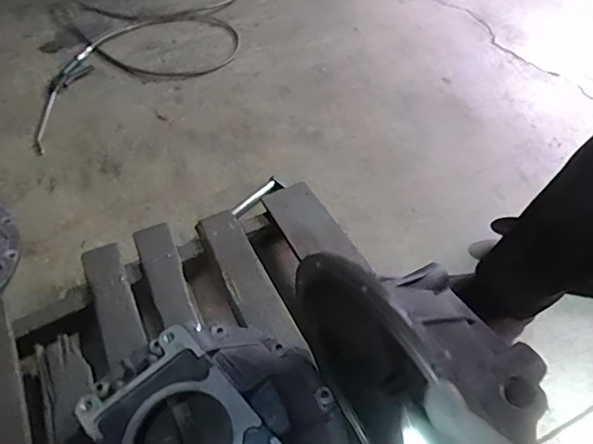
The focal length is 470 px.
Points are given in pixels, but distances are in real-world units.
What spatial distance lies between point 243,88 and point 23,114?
571 mm

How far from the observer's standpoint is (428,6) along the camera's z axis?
1.532 metres

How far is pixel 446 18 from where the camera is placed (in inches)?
58.12

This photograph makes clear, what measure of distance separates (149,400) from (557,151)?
1.042 m

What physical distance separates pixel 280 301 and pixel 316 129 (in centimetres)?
54.9

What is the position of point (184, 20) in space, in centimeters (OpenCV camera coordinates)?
(-35.5, -63.6, 149.9)

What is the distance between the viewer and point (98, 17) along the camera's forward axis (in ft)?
5.127

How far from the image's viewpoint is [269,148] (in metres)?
1.167

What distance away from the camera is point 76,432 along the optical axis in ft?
2.100

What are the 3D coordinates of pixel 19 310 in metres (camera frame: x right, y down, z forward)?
(-0.503, 0.160, 0.862)

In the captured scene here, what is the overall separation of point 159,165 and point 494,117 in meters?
0.859

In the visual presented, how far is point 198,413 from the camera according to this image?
0.752 meters

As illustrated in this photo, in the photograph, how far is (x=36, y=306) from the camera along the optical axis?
0.879m

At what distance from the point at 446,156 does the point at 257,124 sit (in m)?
0.478

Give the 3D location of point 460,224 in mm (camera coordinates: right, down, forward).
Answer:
(349, 4, 1009)

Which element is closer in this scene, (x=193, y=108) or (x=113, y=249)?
(x=113, y=249)

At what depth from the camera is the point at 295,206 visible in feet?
3.103

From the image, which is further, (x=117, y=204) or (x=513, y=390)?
(x=117, y=204)

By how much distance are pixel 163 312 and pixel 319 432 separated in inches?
13.98

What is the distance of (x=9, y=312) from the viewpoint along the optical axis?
855mm

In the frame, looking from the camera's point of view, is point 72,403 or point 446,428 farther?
point 72,403

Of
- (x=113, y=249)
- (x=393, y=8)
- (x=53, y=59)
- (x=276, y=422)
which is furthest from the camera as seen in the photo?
(x=393, y=8)

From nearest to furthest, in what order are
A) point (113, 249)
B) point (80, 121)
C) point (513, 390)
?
point (513, 390)
point (113, 249)
point (80, 121)
